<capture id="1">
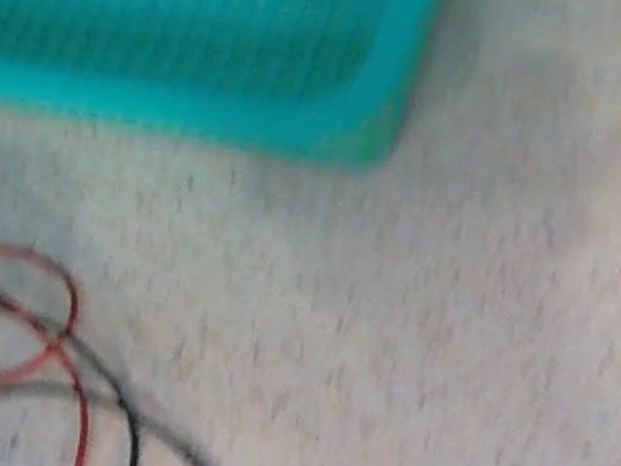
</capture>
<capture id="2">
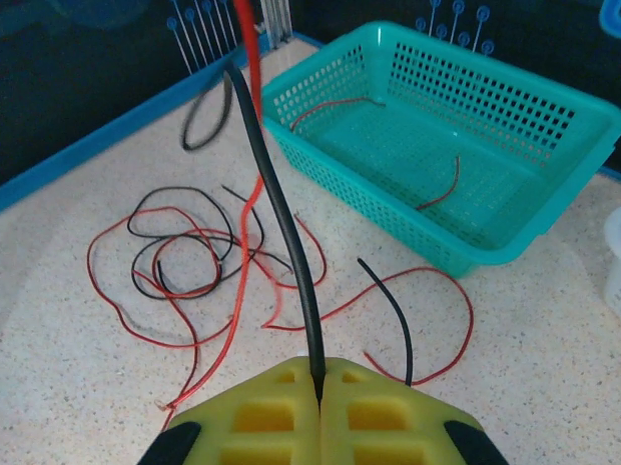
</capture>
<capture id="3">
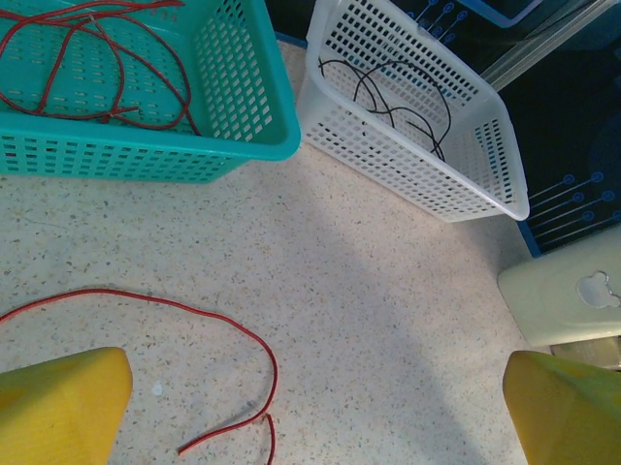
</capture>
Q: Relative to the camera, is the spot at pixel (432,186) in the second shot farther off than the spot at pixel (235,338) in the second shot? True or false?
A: True.
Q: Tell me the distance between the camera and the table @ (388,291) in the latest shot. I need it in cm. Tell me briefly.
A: Close to 43.7 cm.
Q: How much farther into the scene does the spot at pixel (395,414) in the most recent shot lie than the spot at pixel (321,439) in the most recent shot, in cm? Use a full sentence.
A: The spot at pixel (395,414) in the most recent shot is farther by 5.1 cm.
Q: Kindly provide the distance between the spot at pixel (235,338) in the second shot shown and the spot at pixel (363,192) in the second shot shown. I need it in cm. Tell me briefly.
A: They're about 20.1 cm apart.
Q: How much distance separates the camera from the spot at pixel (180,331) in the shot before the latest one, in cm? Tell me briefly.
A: Roughly 42.0 cm from the viewpoint.
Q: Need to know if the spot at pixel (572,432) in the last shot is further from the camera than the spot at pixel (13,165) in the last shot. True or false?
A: False.
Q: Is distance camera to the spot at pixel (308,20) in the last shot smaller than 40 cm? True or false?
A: False.
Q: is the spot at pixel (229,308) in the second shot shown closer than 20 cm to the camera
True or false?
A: False.
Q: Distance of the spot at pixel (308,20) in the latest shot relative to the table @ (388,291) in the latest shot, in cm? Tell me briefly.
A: Estimated: 41.0 cm.
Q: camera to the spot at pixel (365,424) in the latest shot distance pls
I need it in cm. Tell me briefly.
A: Estimated at 34.9 cm.
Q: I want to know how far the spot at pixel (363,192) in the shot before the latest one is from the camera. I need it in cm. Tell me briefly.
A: 37.6 cm.
